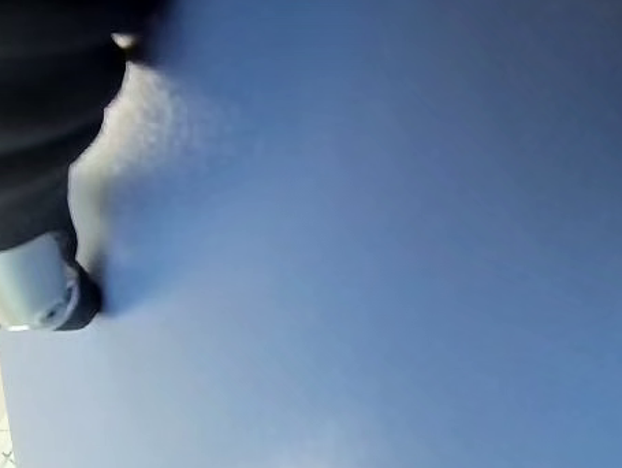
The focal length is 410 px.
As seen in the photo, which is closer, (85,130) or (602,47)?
(602,47)

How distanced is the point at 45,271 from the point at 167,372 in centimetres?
5.3

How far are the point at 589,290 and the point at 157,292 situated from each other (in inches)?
4.28

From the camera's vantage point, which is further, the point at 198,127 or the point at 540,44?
the point at 198,127

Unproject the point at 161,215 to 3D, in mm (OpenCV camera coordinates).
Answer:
(-43, -5, 116)

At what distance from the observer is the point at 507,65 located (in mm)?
85

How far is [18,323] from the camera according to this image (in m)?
0.114

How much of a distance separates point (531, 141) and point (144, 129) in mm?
93

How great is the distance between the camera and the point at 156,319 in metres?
0.130

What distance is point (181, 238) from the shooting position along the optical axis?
11.4cm

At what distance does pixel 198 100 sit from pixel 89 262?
0.241 ft

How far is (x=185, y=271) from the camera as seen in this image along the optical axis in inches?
4.64

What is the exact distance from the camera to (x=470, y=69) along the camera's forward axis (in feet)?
0.289

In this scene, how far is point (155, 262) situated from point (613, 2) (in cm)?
11.7

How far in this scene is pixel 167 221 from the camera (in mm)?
116

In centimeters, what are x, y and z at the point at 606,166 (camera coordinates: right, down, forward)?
(5.3, -1.2, 8.3)

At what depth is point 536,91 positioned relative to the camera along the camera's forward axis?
0.085 meters

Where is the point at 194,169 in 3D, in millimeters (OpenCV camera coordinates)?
(-31, -17, 107)

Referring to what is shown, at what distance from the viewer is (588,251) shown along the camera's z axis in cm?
8.7
